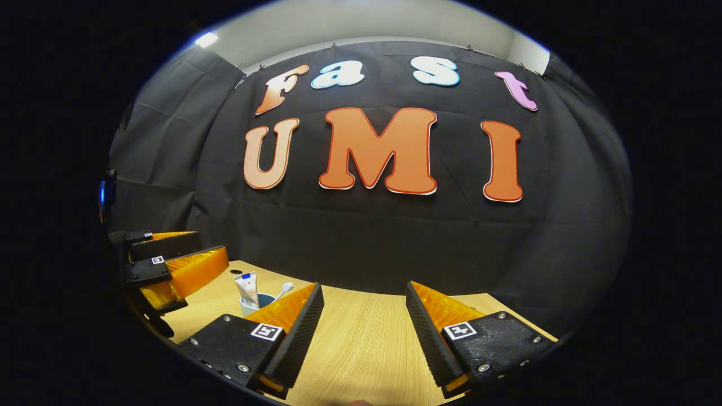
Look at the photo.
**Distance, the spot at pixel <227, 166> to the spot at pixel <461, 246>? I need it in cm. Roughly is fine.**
About 104 centimeters

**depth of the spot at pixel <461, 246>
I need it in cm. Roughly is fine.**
About 42 centimeters

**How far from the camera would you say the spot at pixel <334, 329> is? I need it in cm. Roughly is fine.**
About 36 centimeters

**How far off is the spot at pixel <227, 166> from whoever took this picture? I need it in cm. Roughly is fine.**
About 70 centimeters

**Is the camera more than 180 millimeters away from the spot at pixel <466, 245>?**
Yes

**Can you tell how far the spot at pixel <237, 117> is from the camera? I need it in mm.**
About 686 millimeters

